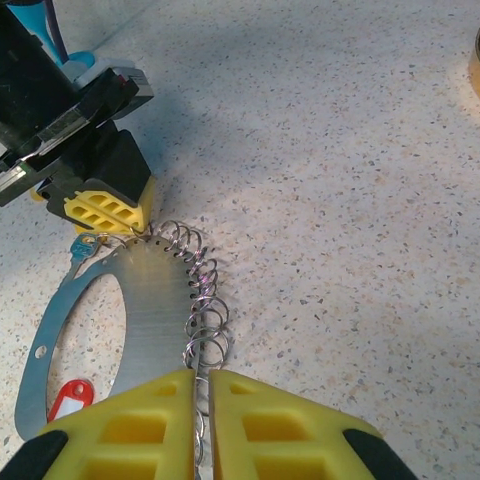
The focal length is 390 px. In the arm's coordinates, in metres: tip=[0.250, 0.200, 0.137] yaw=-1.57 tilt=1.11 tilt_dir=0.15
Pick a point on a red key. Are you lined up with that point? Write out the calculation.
Red key: at (72, 397)
Where the gripper would land if it went straight down: (277, 459)
Error right in the image ~ -0.121 m
Error up in the image ~ 0.038 m
Image right, in the arm's axes = (cos(yaw), sin(yaw)) = (cos(-1.57), sin(-1.57)) = (0.001, -1.000)
Image up, in the arm's axes = (-sin(yaw), cos(yaw)) = (1.000, 0.001)
Move = error right * image right + error up * image up = -0.121 * (0.001, -1.000) + 0.038 * (1.000, 0.001) = (0.038, 0.121) m
New position = tip + move = (0.250, 0.200) + (0.038, 0.121) = (0.288, 0.321) m
Length of the move = sqrt(0.038**2 + 0.121**2) = 0.127 m
Lined up (within 0.02 m)? 0.127 >= 0.02, so no
